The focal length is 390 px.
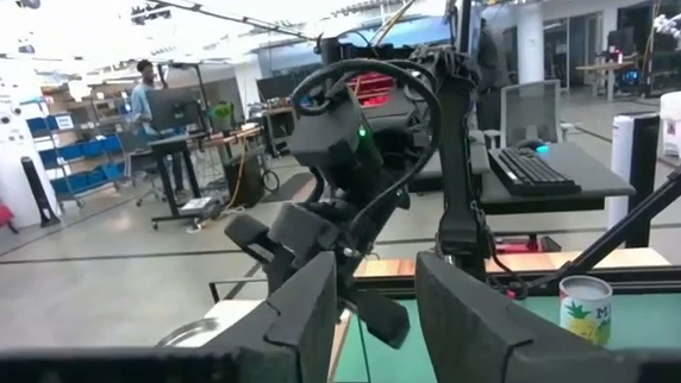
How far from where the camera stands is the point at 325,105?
0.31m

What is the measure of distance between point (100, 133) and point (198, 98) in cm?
194.8

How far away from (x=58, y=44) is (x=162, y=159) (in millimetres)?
2355

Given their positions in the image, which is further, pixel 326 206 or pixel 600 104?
pixel 600 104

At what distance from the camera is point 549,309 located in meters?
0.61

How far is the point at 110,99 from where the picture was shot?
5277 mm

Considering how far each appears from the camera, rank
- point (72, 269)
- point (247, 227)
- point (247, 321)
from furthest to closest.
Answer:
1. point (72, 269)
2. point (247, 227)
3. point (247, 321)

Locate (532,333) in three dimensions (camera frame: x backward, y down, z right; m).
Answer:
(-0.061, 0.023, 0.031)

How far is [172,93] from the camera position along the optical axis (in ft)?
13.44

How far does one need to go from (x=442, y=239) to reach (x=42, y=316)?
3.24m

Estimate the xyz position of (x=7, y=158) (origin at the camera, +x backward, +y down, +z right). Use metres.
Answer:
(-4.793, -0.409, -4.166)

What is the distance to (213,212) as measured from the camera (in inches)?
171.40

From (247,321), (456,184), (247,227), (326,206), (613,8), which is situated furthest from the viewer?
(613,8)

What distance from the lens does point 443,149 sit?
623 mm

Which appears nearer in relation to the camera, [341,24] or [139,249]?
[139,249]

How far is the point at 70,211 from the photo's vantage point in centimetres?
541.0

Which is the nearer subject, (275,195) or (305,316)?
(305,316)

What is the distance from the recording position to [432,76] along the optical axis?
1.596 feet

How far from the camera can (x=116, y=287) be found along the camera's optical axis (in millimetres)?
3065

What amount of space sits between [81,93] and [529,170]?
587.7 cm

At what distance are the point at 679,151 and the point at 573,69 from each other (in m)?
1.54

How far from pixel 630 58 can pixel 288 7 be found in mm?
4230

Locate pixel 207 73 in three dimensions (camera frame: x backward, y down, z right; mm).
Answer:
(-5138, -1569, -1761)
